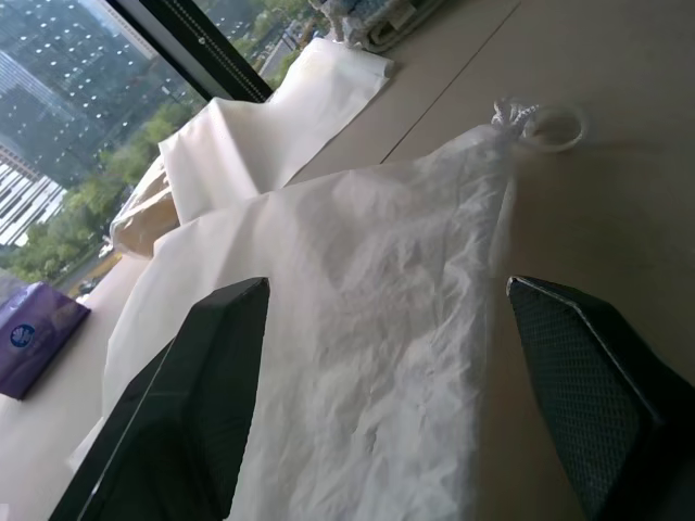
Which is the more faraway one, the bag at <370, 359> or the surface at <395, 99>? The surface at <395, 99>
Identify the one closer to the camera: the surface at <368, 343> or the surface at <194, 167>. The surface at <368, 343>
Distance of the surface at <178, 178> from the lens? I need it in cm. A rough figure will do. 38 centimetres
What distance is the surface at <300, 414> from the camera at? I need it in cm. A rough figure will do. 13 centimetres
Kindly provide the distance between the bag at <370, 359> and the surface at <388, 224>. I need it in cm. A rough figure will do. 6 centimetres
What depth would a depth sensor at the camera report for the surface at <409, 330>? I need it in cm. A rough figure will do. 13 centimetres
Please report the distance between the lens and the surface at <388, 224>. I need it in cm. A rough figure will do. 17 centimetres
